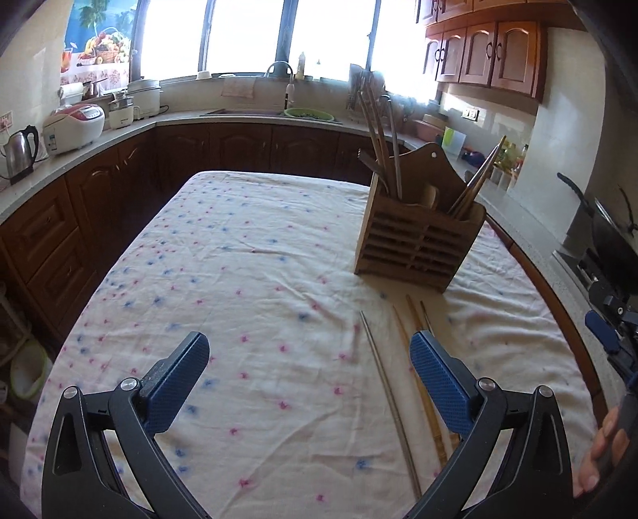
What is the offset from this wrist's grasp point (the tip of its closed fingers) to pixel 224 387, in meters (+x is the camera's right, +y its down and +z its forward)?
(-0.071, 0.074, 0.055)

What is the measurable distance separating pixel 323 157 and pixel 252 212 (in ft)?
3.196

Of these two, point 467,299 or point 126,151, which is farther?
point 126,151

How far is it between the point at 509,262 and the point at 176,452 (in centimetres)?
64.6

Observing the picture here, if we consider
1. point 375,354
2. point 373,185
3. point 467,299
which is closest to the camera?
point 375,354

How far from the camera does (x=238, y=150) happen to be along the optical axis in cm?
120.6

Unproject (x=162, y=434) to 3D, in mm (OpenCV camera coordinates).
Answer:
(-117, 140, 137)

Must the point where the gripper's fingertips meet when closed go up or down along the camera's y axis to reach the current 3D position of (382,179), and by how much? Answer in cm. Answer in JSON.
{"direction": "up", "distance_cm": 12.3}

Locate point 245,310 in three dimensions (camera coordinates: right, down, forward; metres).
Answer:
(-0.066, 0.051, 0.255)

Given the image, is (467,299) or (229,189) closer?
(467,299)

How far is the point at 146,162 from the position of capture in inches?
42.32

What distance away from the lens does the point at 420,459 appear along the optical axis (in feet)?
0.475

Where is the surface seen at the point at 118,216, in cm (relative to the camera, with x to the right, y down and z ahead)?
(-91.9, -22.1, 92.7)

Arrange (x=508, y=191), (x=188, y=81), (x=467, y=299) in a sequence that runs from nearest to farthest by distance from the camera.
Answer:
(x=467, y=299) < (x=508, y=191) < (x=188, y=81)

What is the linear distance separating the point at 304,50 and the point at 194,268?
191.4cm

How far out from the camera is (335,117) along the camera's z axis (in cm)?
148.7

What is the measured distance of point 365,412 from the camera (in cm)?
18.3

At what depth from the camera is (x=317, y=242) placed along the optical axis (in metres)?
0.370

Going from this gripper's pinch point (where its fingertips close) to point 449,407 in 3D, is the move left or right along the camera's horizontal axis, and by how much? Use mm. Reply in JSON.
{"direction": "right", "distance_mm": 52}

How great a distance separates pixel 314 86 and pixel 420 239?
1.653 m

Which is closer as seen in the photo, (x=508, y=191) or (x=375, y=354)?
(x=375, y=354)

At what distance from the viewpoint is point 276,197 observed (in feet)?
1.552

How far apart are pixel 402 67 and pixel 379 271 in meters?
2.005

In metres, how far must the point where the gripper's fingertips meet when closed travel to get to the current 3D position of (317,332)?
0.122

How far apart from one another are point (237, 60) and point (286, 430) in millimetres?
2177

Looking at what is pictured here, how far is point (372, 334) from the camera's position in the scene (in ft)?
0.826

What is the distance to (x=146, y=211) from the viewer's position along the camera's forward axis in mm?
1179
